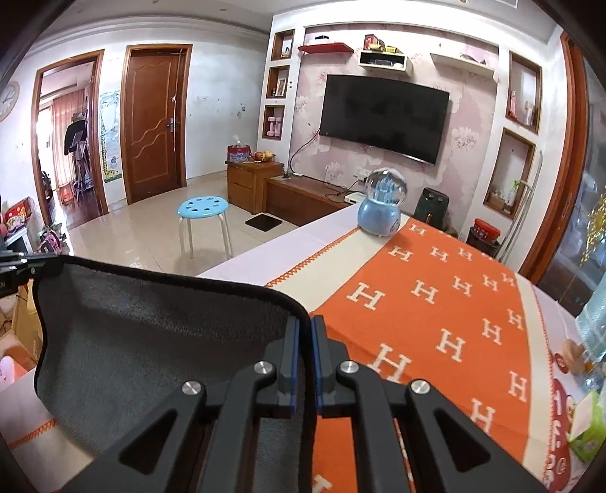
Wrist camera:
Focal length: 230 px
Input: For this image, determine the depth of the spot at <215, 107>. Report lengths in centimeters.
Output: 268.8 centimeters.
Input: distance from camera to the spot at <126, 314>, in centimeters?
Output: 14.0 centimeters.
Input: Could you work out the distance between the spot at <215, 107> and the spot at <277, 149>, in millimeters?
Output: 1514 millimeters.
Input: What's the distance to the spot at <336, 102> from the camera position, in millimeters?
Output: 1727 millimeters.
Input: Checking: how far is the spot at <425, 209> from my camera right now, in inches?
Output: 58.4 inches.
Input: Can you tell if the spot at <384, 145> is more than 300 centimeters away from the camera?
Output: Nope.
